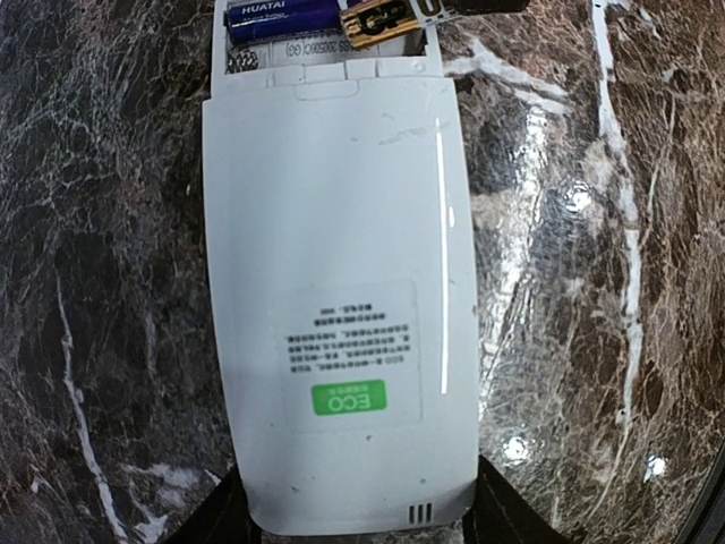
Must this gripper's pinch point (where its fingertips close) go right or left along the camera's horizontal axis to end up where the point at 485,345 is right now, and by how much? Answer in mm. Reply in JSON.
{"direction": "right", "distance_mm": 31}

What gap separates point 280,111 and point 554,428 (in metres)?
0.11

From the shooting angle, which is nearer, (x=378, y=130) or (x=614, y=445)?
(x=378, y=130)

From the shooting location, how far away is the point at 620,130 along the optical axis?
8.8 centimetres

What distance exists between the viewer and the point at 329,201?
0.241ft

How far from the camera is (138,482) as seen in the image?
3.83 inches

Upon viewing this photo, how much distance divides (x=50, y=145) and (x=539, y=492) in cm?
18.4

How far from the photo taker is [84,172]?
9.2 cm

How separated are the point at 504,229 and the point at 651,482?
108mm

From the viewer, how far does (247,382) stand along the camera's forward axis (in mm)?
76

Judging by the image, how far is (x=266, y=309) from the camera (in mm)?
75

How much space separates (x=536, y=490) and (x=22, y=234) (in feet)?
0.59

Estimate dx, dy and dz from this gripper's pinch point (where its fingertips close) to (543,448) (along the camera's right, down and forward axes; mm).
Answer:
(52, -4, 1)

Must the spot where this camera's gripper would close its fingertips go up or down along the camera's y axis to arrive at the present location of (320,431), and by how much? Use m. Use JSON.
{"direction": "up", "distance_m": 0.022}

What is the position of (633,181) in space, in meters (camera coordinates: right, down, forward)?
(0.080, -0.026, 0.089)

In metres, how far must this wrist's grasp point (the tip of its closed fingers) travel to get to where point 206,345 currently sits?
0.05

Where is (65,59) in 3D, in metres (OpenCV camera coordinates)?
(-0.095, -0.070, 0.090)

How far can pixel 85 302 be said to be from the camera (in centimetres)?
9.4

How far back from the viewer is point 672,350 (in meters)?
0.09

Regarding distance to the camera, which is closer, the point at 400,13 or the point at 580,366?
the point at 400,13

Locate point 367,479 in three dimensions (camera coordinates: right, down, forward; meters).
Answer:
(0.003, 0.045, 0.076)

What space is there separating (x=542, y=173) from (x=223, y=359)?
0.09 m

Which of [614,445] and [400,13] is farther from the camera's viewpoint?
[614,445]

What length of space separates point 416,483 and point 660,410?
0.09m

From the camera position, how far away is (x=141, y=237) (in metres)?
0.09
